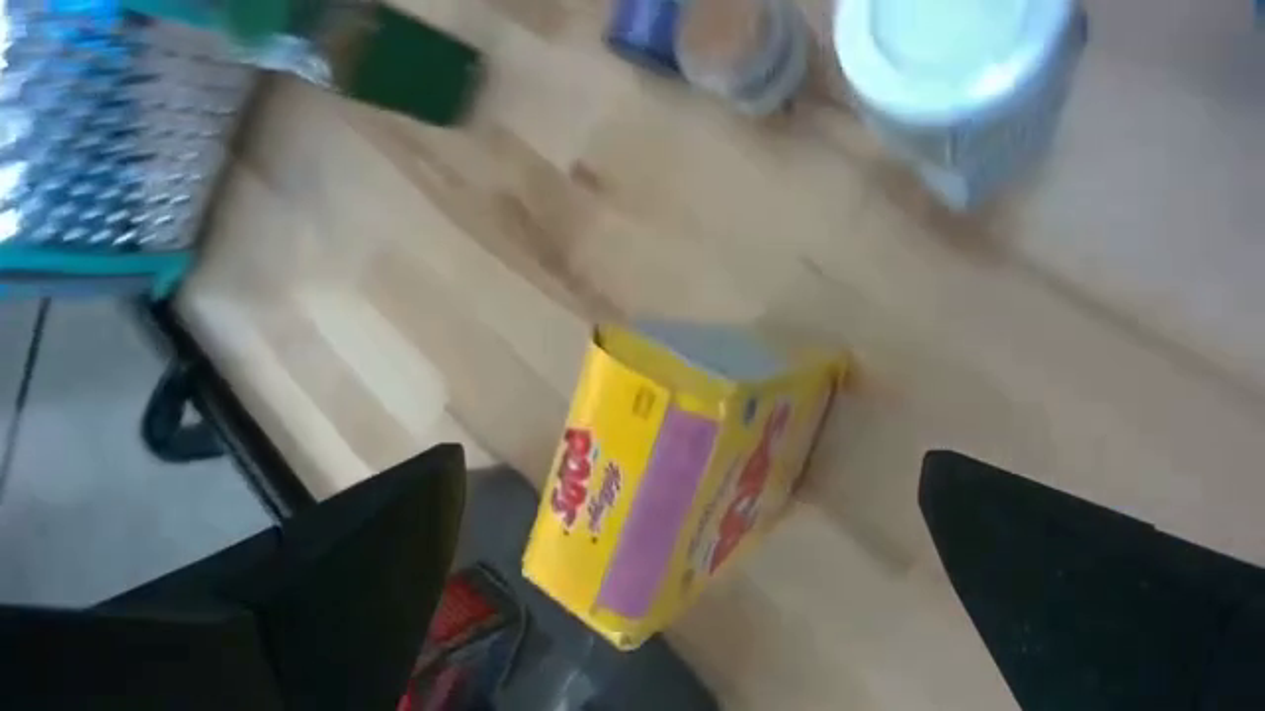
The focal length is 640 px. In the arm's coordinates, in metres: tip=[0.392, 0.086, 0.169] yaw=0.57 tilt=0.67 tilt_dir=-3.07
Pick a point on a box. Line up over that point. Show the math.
Box: pixel (680, 474)
Spot straight below the gripper: (907, 396)
Gap right in the image ~ -0.023 m
Gap up in the image ~ -0.009 m
Image right, in the arm's axes = (cos(yaw), sin(yaw)) = (cos(0.57), sin(0.57)) = (0.842, 0.540)
Image up, in the arm's axes = (-sin(yaw), cos(yaw)) = (-0.540, 0.842)
Move = gap right * image right + gap up * image up = -0.023 * (0.842, 0.540) + (-0.009) * (-0.540, 0.842) = (-0.015, -0.020) m
Goal = tip + move = (0.392, 0.086) + (-0.015, -0.020) = (0.377, 0.066) m
Distance to move = sqrt((-0.015)**2 + (-0.020)**2) = 0.025 m
Already lined up (within 0.02 m)? 0.025 >= 0.02, so no
